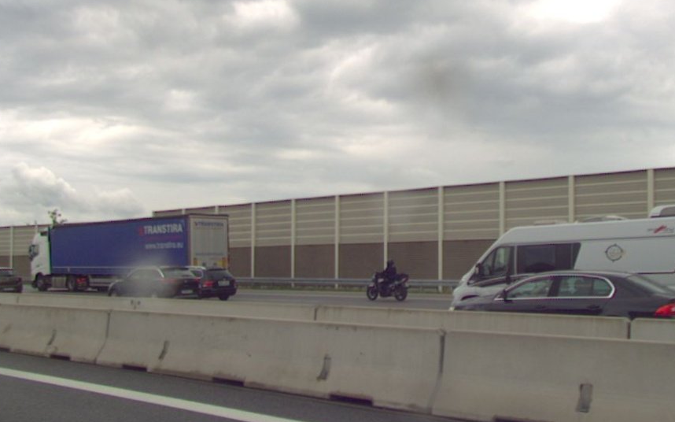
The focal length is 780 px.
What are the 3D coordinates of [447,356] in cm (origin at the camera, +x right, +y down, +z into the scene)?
(108, 139, 762)

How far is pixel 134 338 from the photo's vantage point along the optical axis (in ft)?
36.2

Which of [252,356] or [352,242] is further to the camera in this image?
[352,242]

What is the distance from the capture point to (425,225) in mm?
45473

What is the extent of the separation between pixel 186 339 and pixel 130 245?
3327 centimetres

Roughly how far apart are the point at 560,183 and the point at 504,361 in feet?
113

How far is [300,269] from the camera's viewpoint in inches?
2044

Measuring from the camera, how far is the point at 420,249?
45320 millimetres

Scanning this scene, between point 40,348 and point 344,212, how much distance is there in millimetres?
37451

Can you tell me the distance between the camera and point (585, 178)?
3893cm

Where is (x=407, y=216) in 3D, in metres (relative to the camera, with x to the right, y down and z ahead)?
(4.11, 0.34, 46.35)

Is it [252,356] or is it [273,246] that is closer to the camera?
[252,356]

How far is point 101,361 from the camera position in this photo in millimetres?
11282

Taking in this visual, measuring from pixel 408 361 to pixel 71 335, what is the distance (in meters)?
6.51

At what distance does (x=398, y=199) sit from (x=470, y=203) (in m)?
5.11

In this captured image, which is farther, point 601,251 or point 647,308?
point 601,251

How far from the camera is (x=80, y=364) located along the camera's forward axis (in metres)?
11.5

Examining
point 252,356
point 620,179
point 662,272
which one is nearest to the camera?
point 252,356

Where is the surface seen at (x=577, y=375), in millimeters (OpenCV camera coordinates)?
(2024, 1347, 6510)

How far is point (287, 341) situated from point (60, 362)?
497cm

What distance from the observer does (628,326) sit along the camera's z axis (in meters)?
10.6

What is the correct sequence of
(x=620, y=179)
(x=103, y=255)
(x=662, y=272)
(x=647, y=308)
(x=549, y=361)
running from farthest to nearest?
1. (x=103, y=255)
2. (x=620, y=179)
3. (x=662, y=272)
4. (x=647, y=308)
5. (x=549, y=361)

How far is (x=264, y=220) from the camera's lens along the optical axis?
54.8 metres
